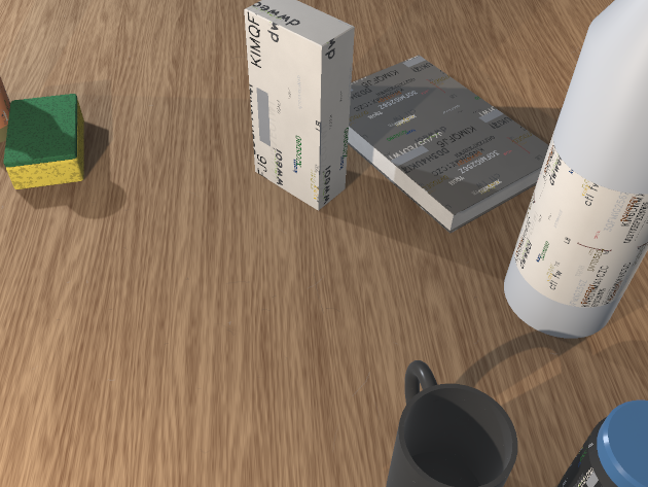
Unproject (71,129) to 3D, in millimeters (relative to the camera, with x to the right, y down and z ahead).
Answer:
(-237, -107, 650)

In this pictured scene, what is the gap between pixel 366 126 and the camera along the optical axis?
679 millimetres

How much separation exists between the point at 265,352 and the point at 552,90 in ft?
1.505

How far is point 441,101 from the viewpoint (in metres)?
0.709

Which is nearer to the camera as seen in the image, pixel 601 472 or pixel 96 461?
pixel 601 472

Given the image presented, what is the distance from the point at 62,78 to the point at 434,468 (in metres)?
0.575

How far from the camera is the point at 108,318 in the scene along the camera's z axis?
54.6cm

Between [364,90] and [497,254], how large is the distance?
0.233 meters

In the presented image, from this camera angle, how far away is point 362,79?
0.732 m

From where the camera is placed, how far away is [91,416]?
1.602ft

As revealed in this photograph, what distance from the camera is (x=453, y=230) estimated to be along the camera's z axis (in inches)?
24.31

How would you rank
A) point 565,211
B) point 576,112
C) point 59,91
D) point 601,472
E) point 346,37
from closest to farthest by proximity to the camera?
point 601,472
point 576,112
point 565,211
point 346,37
point 59,91

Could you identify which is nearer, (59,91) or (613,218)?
(613,218)

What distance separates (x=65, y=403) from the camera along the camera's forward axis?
1.624 ft

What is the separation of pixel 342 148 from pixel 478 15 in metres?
0.379

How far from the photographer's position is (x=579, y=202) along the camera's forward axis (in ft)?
1.475

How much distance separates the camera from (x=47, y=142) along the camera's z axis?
0.636 m

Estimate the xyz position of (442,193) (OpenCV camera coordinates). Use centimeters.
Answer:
(10.6, -4.5, 61.7)

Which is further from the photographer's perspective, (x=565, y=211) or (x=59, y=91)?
(x=59, y=91)

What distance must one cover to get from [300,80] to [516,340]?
0.264m

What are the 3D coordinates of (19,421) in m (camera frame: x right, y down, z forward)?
(-0.213, 0.124, 0.485)

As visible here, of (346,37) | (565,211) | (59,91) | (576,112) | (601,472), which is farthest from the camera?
(59,91)

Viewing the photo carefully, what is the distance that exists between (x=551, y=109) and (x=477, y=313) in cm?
29.9
